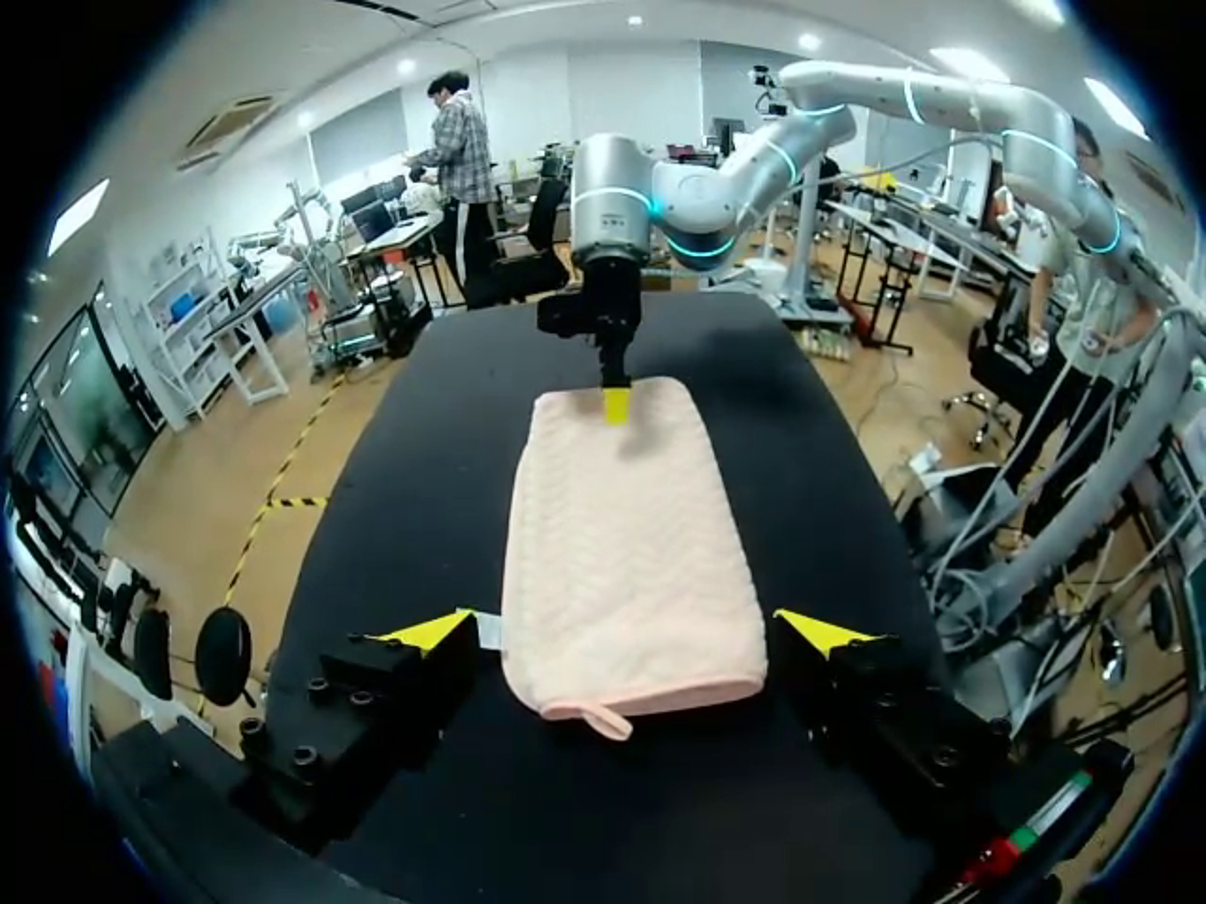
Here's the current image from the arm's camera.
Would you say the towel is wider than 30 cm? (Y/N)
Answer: N
